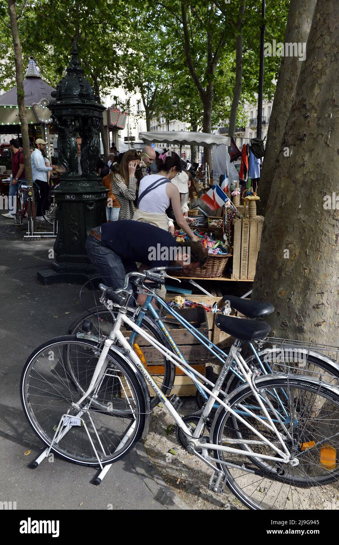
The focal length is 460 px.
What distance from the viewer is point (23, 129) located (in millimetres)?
10930

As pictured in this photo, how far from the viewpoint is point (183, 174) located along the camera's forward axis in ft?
32.4

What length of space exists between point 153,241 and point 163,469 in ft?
5.68

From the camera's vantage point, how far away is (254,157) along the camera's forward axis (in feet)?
28.0

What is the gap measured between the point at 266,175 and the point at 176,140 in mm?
9069

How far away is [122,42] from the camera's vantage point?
27.1m

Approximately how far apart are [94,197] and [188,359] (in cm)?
390

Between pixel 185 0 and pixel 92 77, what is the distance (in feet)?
34.4

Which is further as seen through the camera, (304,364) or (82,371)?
(82,371)

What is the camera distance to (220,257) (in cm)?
527

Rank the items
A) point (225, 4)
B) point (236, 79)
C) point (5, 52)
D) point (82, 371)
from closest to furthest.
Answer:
point (82, 371) → point (225, 4) → point (236, 79) → point (5, 52)

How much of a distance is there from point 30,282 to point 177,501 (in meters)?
5.08

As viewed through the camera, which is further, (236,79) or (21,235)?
(236,79)

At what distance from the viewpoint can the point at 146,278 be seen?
3000 millimetres

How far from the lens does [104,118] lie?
73.7 ft

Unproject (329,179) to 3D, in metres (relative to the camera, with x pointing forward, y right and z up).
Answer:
(2.92, 1.01, 0.59)

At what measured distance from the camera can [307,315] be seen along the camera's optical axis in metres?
3.14

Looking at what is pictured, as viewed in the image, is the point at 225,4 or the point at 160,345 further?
the point at 225,4

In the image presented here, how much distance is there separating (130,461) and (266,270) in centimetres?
164

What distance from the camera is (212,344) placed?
10.1ft

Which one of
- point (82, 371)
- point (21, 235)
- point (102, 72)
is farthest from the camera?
point (102, 72)

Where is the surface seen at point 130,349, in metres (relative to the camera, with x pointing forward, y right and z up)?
(2.89, -0.25, -0.48)

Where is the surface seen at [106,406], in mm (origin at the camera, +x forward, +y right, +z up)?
(3111, -428, -905)
